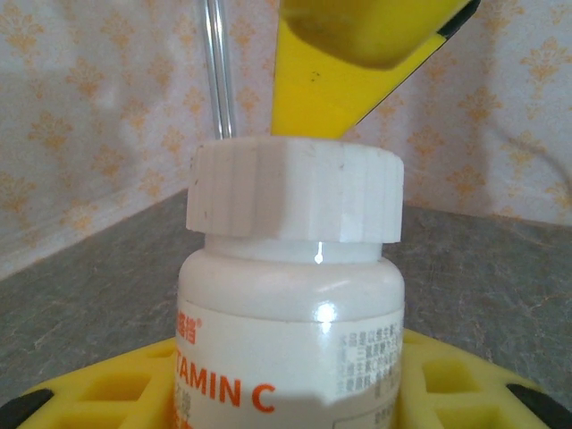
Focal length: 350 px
So which is further, the spot at (483,330) or the spot at (487,407)?
Answer:
The spot at (483,330).
So which is further, the spot at (474,81) or the spot at (150,305)?
Answer:
The spot at (474,81).
So which is further, the spot at (158,193) or the spot at (96,220)?
Answer:
The spot at (158,193).
How far is the spot at (44,172) from where the picture was taken? (in centimetres)
Answer:
47.3 cm.
Work out how far the spot at (487,407) is from the spot at (96,220). (in centimetres)
Answer:
59.5 cm.
